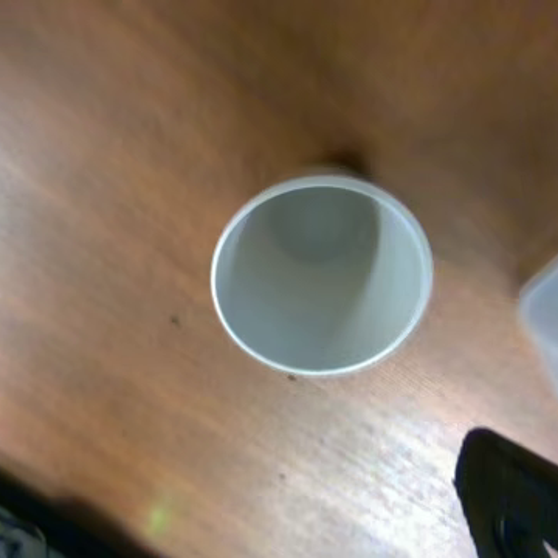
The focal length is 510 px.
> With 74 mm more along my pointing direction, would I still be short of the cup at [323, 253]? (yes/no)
Yes
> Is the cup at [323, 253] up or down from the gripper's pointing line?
Go down.
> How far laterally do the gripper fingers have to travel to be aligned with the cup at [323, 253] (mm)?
50 mm to the right, more or less.
